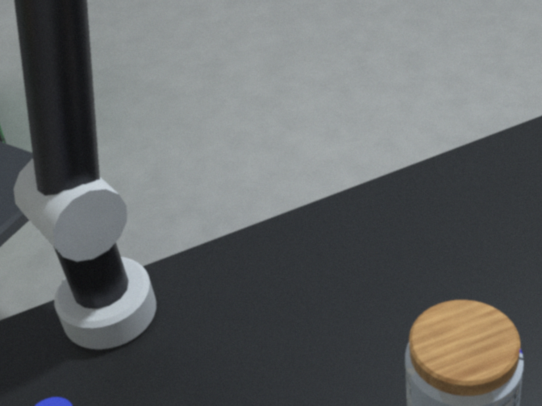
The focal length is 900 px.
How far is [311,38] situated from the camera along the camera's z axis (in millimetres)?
2495

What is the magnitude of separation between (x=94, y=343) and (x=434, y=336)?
0.994 ft

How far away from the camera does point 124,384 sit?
72.3 cm

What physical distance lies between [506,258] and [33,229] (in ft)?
4.803

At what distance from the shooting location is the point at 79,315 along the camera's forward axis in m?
0.738

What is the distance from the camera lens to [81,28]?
0.603m

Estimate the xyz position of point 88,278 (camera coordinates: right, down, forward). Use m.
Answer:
(-0.145, 0.060, 0.717)

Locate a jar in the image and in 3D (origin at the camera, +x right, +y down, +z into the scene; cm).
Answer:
[463, 357], at (12.1, 9.7, 56.2)

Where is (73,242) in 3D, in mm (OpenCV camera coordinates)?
(-147, 29, 671)

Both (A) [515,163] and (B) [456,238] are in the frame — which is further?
(A) [515,163]

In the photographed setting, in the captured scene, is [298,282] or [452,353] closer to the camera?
[452,353]

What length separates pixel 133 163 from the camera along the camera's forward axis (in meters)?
2.170

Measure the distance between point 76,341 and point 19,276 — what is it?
123.0 cm

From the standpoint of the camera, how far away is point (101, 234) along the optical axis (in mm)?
685

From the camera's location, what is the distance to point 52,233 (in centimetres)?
65.6

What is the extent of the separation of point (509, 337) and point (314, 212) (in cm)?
30.9

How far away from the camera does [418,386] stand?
0.574 metres

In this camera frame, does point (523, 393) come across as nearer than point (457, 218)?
Yes
